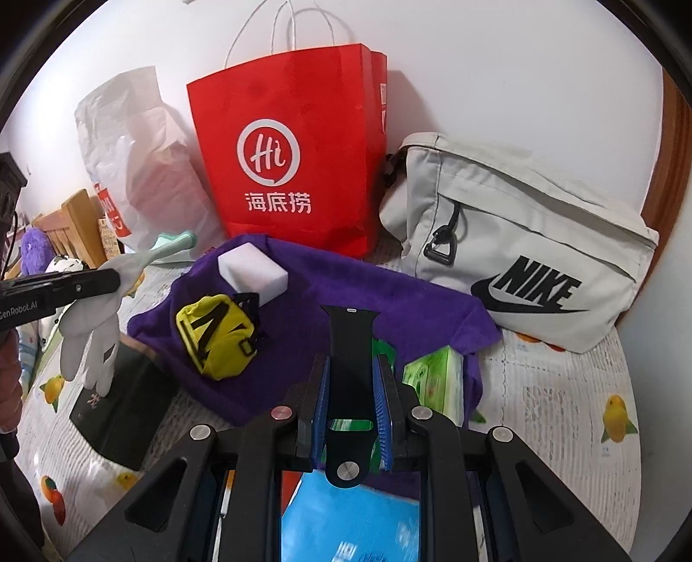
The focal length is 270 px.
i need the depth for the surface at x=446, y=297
26.9 centimeters
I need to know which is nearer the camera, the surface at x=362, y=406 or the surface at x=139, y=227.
the surface at x=362, y=406
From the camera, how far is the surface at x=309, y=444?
6.9 centimeters
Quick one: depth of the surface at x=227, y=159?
28.0 centimeters
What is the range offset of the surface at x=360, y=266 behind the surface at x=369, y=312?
16.3 centimeters
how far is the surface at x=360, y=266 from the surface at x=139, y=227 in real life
33.0 centimeters
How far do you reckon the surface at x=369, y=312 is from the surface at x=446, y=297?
15.7 centimeters
